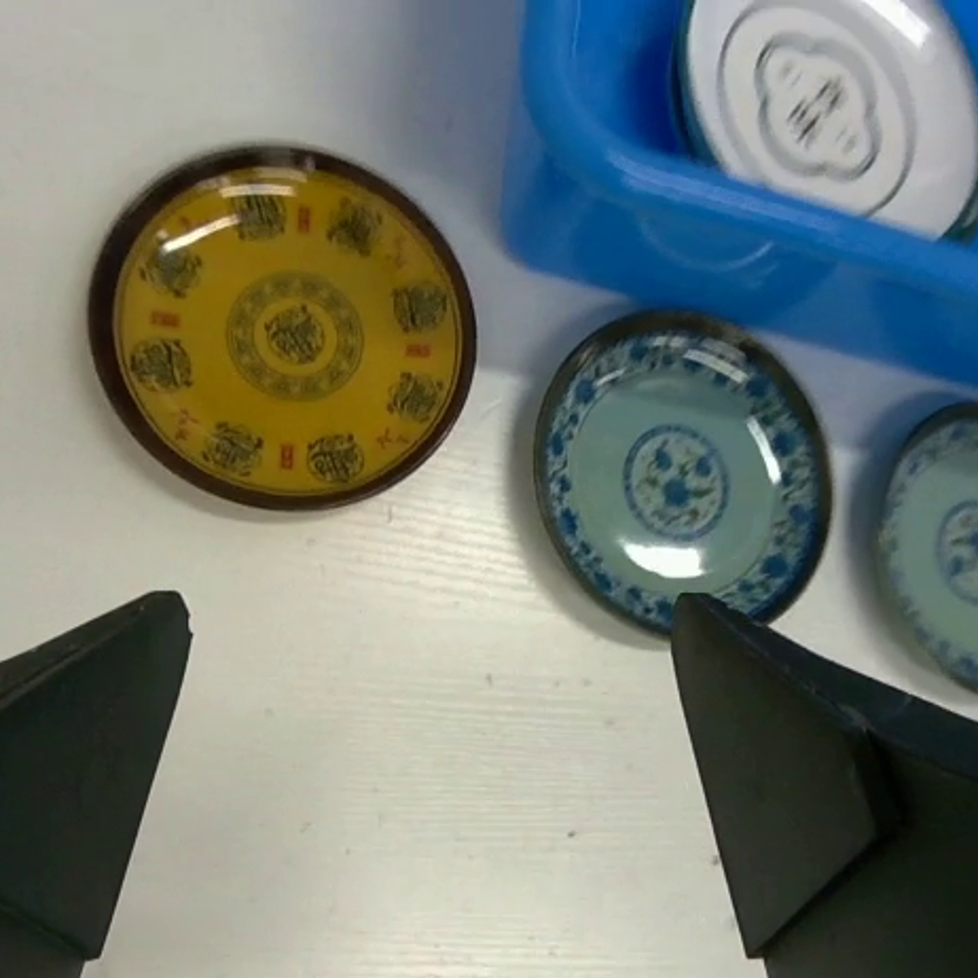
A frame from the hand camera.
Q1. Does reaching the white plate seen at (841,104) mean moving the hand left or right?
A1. Looks like right.

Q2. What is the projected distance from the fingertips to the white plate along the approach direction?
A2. Approximately 34.8 cm.

